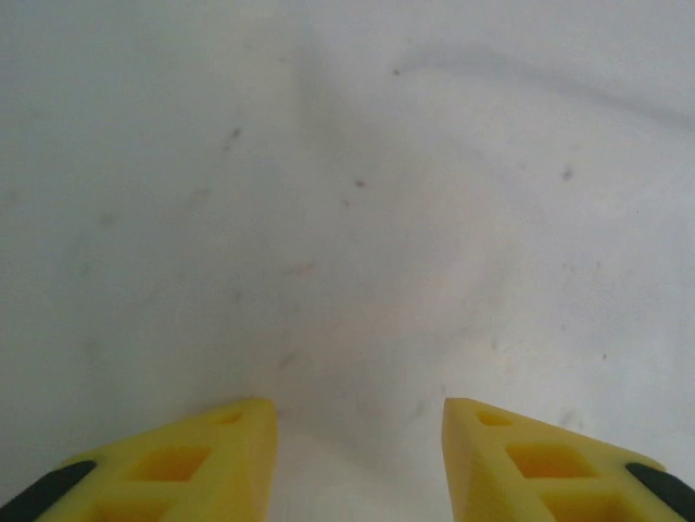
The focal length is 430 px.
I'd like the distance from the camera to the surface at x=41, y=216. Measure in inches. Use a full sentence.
Looking through the camera, the surface at x=41, y=216 is about 3.2 in away.

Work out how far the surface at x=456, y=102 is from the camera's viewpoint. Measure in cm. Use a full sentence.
From the viewpoint of this photo, the surface at x=456, y=102 is 12.1 cm away.

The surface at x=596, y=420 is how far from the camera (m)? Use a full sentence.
The surface at x=596, y=420 is at a depth of 0.140 m.

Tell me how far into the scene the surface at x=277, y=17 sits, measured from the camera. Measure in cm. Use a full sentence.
The surface at x=277, y=17 sits 10.1 cm from the camera.

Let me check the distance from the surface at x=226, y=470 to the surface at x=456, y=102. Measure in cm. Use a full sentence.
The direct distance between the surface at x=226, y=470 and the surface at x=456, y=102 works out to 10.7 cm.

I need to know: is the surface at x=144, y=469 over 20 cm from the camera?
Nope.

